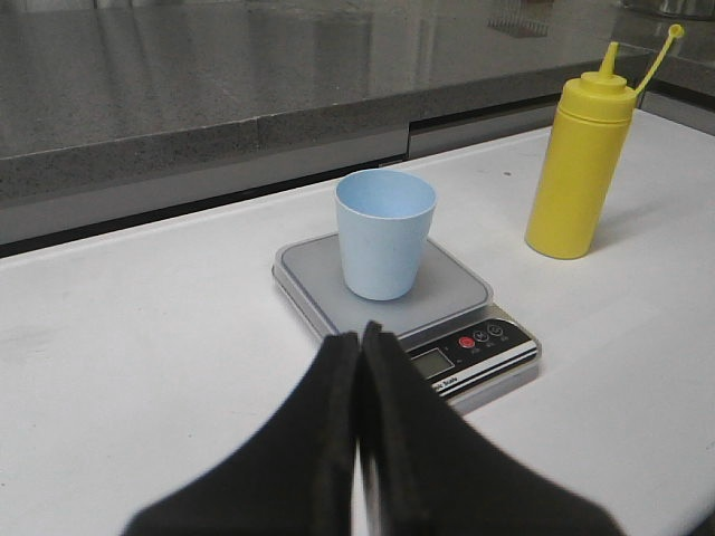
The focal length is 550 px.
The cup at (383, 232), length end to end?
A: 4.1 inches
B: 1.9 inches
A

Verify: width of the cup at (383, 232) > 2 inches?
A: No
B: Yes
B

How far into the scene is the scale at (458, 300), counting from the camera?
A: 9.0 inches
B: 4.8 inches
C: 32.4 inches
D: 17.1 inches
D

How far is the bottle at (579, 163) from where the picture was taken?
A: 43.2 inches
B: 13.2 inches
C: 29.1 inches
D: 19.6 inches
D

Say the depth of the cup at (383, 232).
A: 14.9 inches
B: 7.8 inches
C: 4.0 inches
A

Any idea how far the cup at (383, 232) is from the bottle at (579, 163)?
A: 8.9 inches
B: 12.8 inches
A

